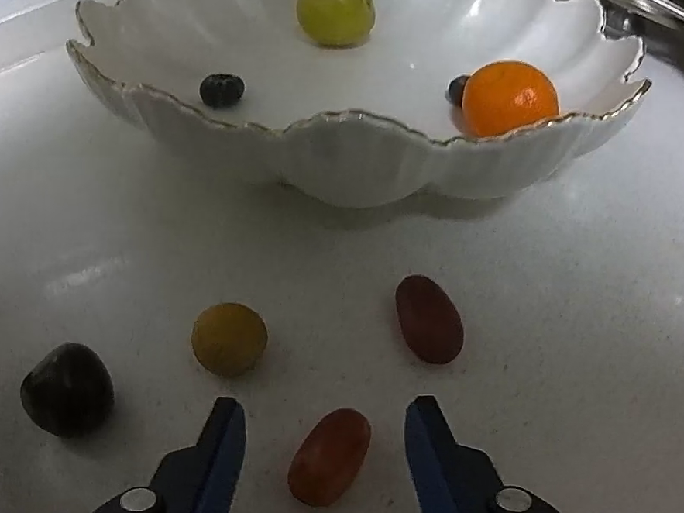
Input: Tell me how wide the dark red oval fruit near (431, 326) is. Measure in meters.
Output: 0.018 m
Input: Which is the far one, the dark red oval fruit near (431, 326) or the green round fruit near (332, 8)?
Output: the green round fruit
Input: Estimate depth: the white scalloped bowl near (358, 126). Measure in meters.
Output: 0.111 m
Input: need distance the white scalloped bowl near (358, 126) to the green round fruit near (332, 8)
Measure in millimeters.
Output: 182 mm
